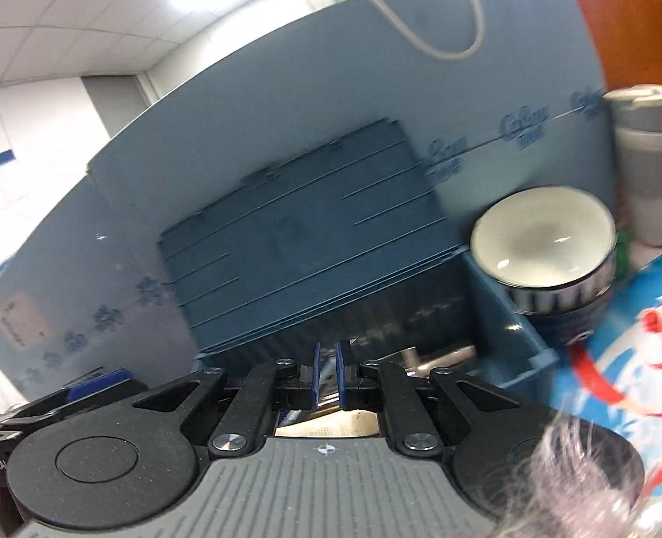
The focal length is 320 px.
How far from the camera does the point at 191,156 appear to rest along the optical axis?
0.209 meters

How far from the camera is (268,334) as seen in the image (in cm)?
21.7

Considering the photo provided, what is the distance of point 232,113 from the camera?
198mm

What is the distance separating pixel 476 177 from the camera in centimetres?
22.4

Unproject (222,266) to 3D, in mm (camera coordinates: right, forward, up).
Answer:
(-77, 222, 2)

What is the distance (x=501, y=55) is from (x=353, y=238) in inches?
7.21

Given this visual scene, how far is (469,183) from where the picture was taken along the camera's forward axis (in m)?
0.226

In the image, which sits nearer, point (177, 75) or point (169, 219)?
point (169, 219)

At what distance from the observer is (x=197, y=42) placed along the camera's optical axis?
2.961 meters

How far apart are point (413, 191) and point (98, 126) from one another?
3.389 metres

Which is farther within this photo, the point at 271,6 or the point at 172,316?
the point at 271,6

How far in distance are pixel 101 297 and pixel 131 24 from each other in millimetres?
3164

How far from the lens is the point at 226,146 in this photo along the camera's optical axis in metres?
0.207

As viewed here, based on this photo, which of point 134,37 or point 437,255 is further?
point 134,37

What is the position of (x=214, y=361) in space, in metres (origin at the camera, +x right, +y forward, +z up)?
(-0.089, 0.230, -0.071)

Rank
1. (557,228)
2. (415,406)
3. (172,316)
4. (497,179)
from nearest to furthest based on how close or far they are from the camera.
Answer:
(415,406), (557,228), (497,179), (172,316)

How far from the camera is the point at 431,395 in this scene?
8.2 centimetres

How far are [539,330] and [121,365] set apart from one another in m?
0.431

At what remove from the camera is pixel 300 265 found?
0.213 metres

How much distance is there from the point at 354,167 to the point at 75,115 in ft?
10.744

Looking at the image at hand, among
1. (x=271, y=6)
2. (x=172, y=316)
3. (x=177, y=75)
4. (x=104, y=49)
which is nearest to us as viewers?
(x=172, y=316)

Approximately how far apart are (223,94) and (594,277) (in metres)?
0.263

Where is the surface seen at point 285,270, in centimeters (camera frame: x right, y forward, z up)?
(-3.0, 21.4, -0.1)
